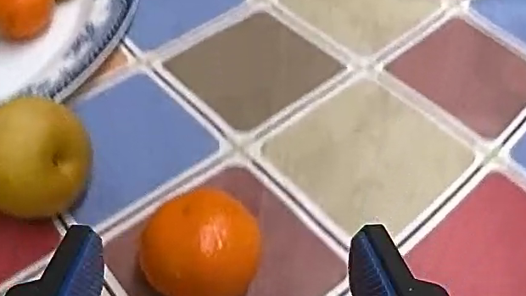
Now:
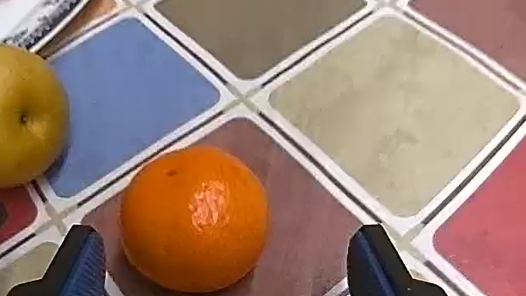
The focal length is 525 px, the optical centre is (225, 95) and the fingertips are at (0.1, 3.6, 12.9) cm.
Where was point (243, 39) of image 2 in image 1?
[239, 96]
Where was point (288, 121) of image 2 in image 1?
[277, 169]
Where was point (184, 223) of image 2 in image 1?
[194, 249]
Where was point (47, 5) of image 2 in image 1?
[67, 58]
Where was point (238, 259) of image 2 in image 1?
[237, 280]
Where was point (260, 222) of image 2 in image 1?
[254, 251]
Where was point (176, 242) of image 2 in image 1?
[187, 264]
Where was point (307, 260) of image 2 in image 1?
[292, 283]
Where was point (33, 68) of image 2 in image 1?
[64, 118]
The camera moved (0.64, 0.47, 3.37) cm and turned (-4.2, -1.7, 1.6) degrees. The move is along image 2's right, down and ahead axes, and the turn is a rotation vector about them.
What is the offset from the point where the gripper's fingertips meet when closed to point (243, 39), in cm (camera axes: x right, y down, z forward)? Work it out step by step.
Same point in image 1: (239, 96)
Lens distortion: small
With the camera's turn undone = (239, 96) rotated by (4.2, 1.7, -1.6) degrees = (254, 57)
Shift in y = 57 - 39 = 18 px
Pixels from centre = 57 - 95 = -38 px
Depth = (focal length × move down - pixels from centre × move ahead) / shift = (525 × 0.47 - (-38) × 3.37) / 18 = (246.75 - (-128.06)) / 18 = 374.81 / 18 = 20.8 cm
Right of the camera = (x - centre x) × depth / focal length = (243 - 225) × 20.8 / 525 = 0.7 cm
Down from the camera = (y - centre y) × depth / focal length = (39 - 95) × 20.8 / 525 = -2.2 cm
From the fingertips = (right, down, depth) - fingertips = (0.7, -2.2, 20.8) - (0.1, 3.6, 12.9) = (0.6, -5.8, 7.9) cm
Would closing now pinch that exact spot? no
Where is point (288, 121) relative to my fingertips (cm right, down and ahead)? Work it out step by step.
Same point in image 1: (277, 169)
Lens distortion: small
With the camera's turn undone = (277, 169) rotated by (4.2, 1.7, -1.6) degrees = (294, 129)
Shift in y = 129 - 121 = 8 px, too small to triangulate
Depth by eye ≈ 17.6 cm
Right of the camera = (x - centre x) × depth / focal length = (288 - 225) × 17.6 / 525 = 2.1 cm
Down from the camera = (y - centre y) × depth / focal length = (121 - 95) × 17.6 / 525 = 0.9 cm
From the fingertips = (right, down, depth) - fingertips = (2.1, 0.9, 17.6) - (0.1, 3.6, 12.9) = (2.0, -2.7, 4.7) cm
Would closing now pinch that exact spot? no
